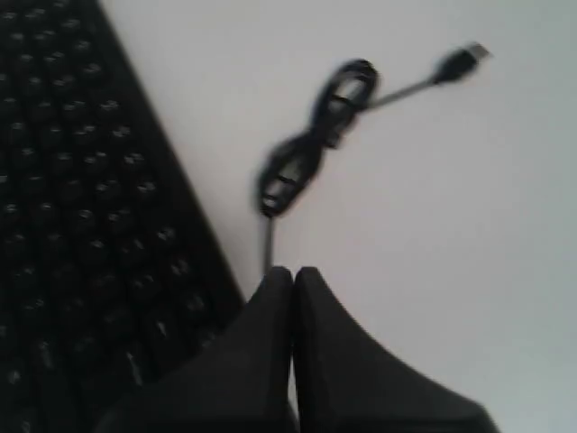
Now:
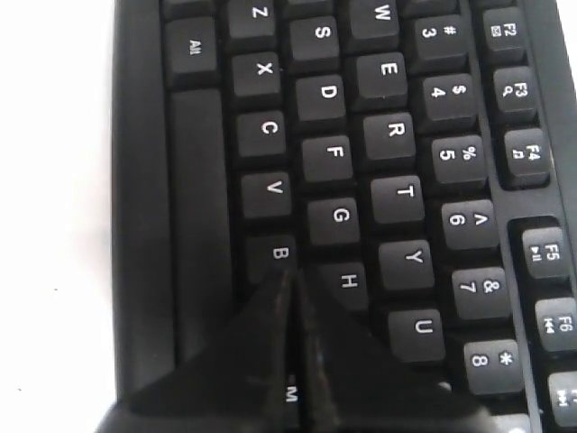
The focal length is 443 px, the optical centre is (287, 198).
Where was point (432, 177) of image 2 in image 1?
[51, 92]
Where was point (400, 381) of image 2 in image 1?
on the gripper
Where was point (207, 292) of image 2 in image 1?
out of view
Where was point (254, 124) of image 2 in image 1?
out of view
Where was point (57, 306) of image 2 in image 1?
out of view
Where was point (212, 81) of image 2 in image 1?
out of view
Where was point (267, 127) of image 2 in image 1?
out of view
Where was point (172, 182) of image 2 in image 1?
out of view
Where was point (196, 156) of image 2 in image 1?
out of view
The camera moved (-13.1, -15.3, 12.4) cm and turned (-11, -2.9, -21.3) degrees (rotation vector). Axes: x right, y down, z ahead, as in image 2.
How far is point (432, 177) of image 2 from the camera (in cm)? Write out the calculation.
Same point in image 1: (51, 92)
Lens distortion: small
With the camera's turn undone = (51, 92) rotated by (11, 2.9, 21.3) degrees = (133, -80)
Parallax in x = 133 - 432 = -299 px
Pixels from centre = 133 - 287 = -154 px
Depth = (focal length * move right - pixels from centre * move ahead) / parallax = (443 * (-13.1) - (-154) * 12.4) / (-299) = (-5803.3 - (-1909.6)) / (-299) = -3893.7 / (-299) = 13.0 cm
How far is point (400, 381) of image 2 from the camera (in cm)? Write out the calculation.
Same point in image 1: it moves with the camera, so can't triangulate
Estimated depth ~ 6.3 cm
